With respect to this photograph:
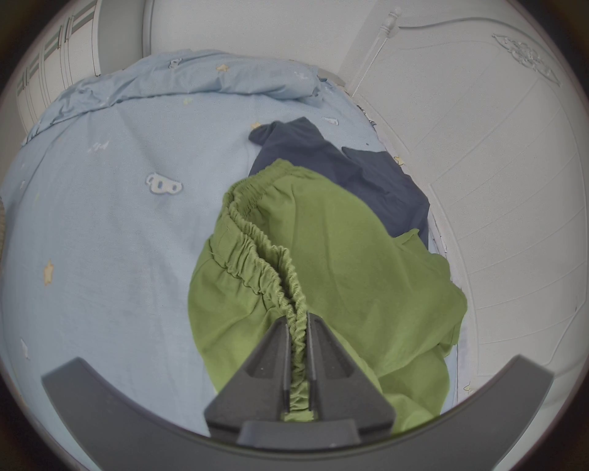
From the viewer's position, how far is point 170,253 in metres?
0.143

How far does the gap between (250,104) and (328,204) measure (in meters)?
0.345

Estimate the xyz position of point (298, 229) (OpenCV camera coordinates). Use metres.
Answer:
(0.005, -0.006, 0.152)

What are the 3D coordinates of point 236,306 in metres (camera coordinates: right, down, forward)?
(-0.041, 0.050, 0.105)

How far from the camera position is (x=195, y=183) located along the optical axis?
0.183 m

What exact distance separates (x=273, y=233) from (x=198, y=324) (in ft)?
0.328

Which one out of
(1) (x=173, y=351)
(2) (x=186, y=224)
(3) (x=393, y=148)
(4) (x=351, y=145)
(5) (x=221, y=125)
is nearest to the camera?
(1) (x=173, y=351)

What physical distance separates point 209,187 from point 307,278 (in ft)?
0.542

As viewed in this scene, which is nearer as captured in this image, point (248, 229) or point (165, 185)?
point (248, 229)

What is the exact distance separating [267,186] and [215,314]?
136mm

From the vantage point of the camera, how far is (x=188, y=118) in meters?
0.232

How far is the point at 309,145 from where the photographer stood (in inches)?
9.22

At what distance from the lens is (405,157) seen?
1.334ft

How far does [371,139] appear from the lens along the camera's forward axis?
40.8 centimetres

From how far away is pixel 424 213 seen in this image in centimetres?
29.5

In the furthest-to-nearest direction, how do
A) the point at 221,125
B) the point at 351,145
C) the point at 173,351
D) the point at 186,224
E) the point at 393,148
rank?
the point at 393,148 → the point at 351,145 → the point at 221,125 → the point at 186,224 → the point at 173,351

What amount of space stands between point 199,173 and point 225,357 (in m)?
0.215

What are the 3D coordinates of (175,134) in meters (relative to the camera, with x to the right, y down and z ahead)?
(-0.205, -0.176, 0.207)

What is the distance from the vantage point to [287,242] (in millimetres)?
145

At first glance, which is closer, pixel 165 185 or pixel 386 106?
pixel 165 185

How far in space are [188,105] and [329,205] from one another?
388 mm

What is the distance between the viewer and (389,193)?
0.971 ft

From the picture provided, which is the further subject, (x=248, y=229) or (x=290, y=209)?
(x=290, y=209)
